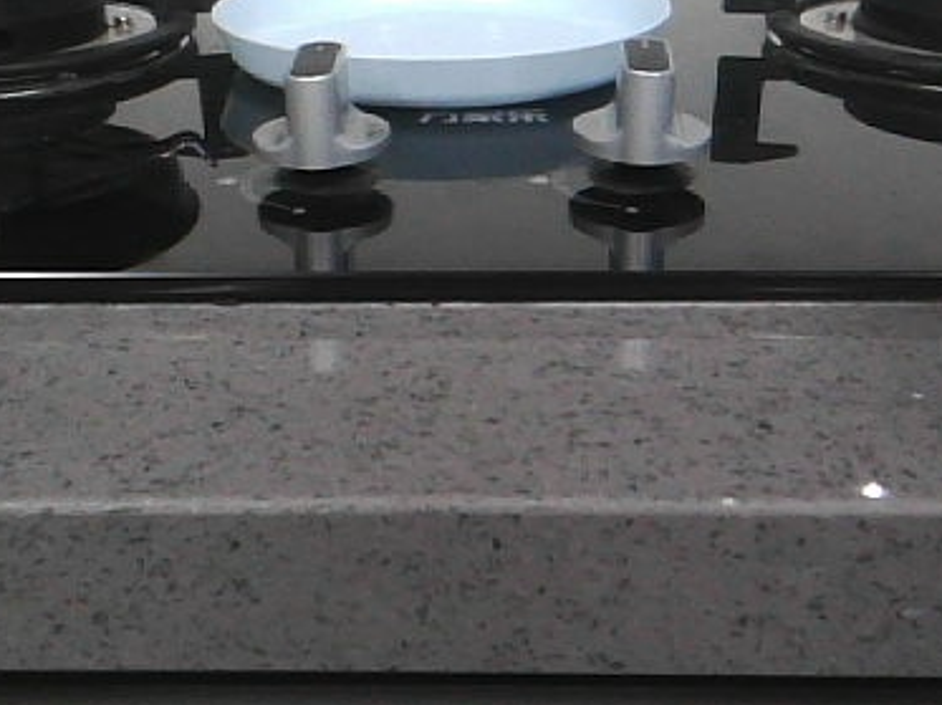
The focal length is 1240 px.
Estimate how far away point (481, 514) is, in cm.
23.4
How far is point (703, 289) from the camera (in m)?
0.31
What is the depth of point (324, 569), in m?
0.24
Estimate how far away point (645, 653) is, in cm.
24.5
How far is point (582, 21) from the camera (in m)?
0.56
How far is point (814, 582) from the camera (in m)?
0.24
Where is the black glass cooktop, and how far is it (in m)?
(465, 205), 0.852 m
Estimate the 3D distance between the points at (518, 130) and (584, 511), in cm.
22.8
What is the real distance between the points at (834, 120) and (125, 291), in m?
0.61
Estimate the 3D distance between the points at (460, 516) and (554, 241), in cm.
63.3
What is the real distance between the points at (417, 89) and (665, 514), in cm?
23.1
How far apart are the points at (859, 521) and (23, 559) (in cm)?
15.9
